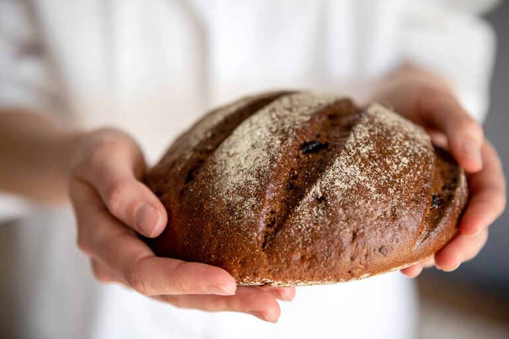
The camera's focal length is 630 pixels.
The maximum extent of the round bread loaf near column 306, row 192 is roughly 0.190 meters.
